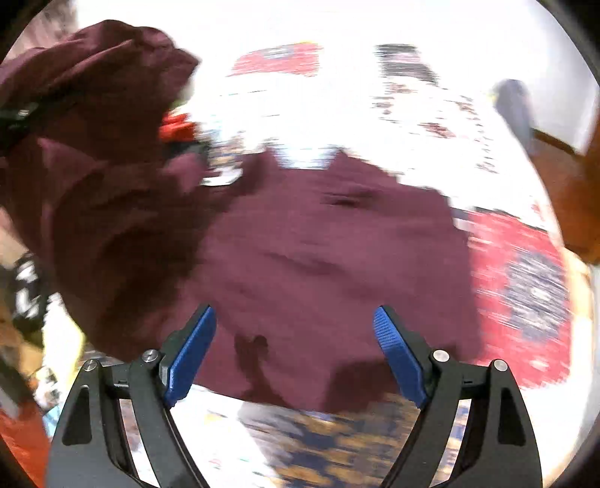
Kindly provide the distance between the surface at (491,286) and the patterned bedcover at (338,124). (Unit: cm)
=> 27.6 cm
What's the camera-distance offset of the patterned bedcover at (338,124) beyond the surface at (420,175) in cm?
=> 4.4 cm
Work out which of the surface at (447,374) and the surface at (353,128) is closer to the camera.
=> the surface at (447,374)
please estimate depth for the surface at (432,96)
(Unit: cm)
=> 30.9 cm
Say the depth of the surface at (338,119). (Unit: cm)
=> 28.7 cm
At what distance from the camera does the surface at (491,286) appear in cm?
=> 17.0 cm
